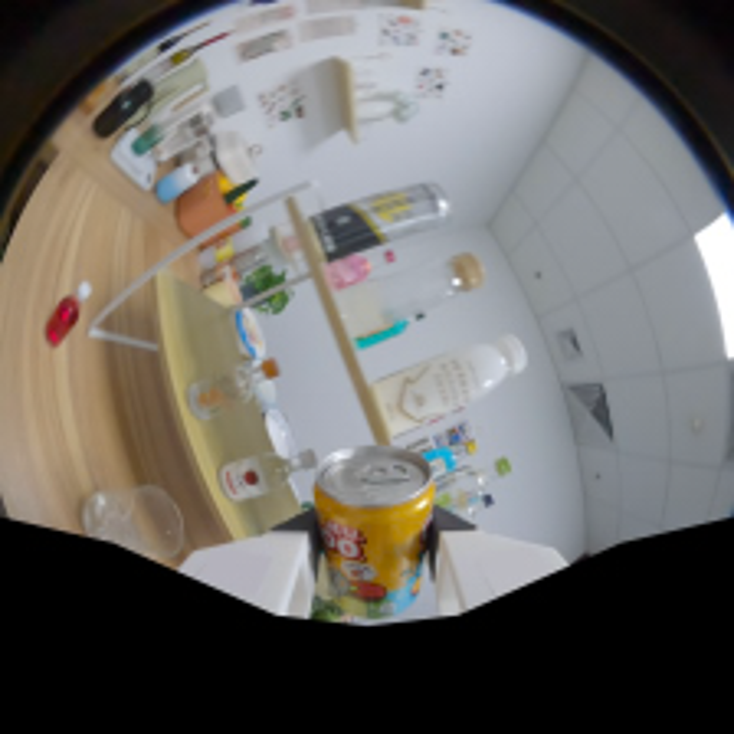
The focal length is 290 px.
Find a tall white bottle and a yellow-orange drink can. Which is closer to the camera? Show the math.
Tall white bottle: at (411, 398), depth ≈ 23.2 cm
Yellow-orange drink can: at (371, 506), depth ≈ 8.5 cm
Depths: 8.5 < 23.2
Answer: yellow-orange drink can
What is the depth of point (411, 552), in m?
0.094
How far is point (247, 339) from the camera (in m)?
0.612
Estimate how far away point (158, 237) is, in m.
0.471
